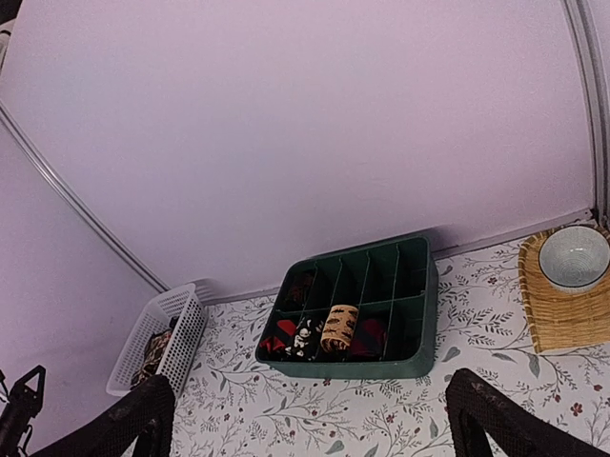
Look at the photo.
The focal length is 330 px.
Need the left-right offset of the small roll seen at x=337, y=333 wrt the fingertips. Give it in cm.
Answer: 4.8 centimeters right
What's the along-axis gap between the gripper tips and the small roll seen at x=337, y=333 (cm)?
Answer: 30.2 centimeters
